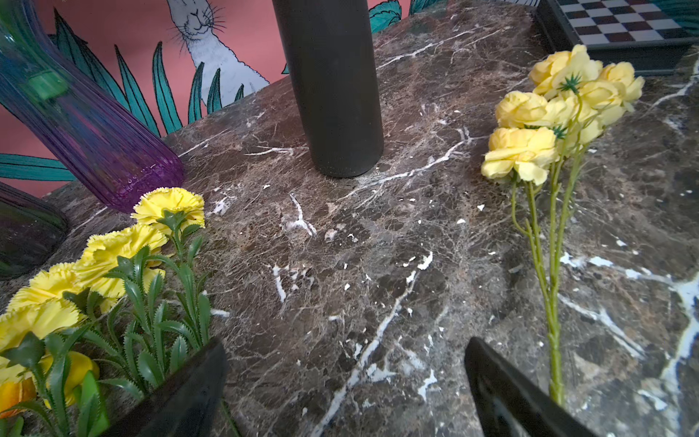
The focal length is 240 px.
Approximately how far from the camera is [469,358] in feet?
0.304

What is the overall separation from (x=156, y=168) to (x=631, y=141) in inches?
22.66

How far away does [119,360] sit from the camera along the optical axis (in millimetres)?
214

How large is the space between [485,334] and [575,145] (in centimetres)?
20.9

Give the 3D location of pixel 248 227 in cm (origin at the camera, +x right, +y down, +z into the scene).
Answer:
(-11.5, 1.7, 29.7)

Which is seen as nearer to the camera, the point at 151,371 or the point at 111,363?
the point at 151,371

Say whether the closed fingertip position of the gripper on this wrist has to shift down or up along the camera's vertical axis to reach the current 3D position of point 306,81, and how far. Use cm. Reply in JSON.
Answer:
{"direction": "up", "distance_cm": 16.6}

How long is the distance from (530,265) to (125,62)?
2.022 feet

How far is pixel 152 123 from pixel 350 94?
1.433 feet

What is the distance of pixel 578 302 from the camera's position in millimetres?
195

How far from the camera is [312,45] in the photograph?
0.207 m

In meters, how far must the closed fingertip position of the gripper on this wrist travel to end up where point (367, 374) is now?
0.120

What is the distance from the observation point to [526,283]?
21.0 cm

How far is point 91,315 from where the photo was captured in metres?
0.235

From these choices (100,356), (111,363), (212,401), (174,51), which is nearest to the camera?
(212,401)

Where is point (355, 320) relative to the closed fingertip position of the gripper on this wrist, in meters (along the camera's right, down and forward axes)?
(0.010, 0.039, 0.121)

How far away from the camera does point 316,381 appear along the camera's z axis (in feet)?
0.638

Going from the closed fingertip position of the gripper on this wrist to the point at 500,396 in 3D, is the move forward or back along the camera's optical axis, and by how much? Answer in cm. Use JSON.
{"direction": "back", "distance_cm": 2.0}

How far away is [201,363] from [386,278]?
0.176 m

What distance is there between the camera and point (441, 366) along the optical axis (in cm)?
18.7

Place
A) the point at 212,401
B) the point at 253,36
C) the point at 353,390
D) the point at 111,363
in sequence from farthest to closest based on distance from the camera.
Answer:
the point at 253,36, the point at 111,363, the point at 353,390, the point at 212,401

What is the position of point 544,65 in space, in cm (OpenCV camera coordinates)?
(21.9, -14.9, 26.7)

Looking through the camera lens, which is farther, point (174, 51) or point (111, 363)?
point (174, 51)

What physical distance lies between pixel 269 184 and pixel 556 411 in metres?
0.324

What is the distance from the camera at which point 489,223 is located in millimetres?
248

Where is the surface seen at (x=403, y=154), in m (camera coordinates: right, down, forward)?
(0.080, -0.071, 0.325)
